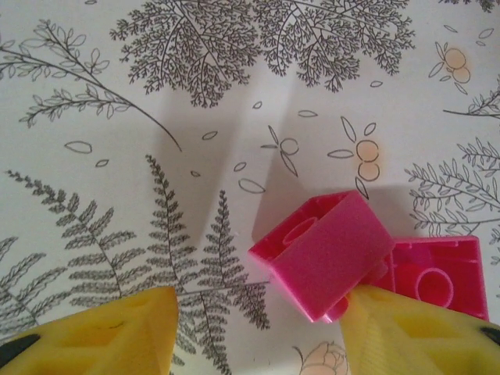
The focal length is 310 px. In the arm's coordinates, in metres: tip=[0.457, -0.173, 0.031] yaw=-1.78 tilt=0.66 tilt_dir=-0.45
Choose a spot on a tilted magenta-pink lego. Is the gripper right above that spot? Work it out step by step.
Tilted magenta-pink lego: pixel (324, 250)
Spot straight below the gripper: (252, 293)
Gap right in the image ≈ 0.013 m
Gap up in the image ≈ 0.015 m
Image right, in the arm's axes = (cos(yaw), sin(yaw)) = (cos(-1.78), sin(-1.78)) = (-0.208, -0.978)
Image up, in the arm's axes = (-sin(yaw), cos(yaw)) = (0.978, -0.208)
Move = gap right × image right + gap up × image up = 0.013 × (-0.208, -0.978) + 0.015 × (0.978, -0.208) = (0.012, -0.016) m
New position = tip + move = (0.457, -0.173) + (0.012, -0.016) = (0.469, -0.189) m
Length of the move = √(0.012² + (-0.016)²) = 0.02000 m
Lined up (within 0.02 m)? 0.02000 ≥ 0.02, so no
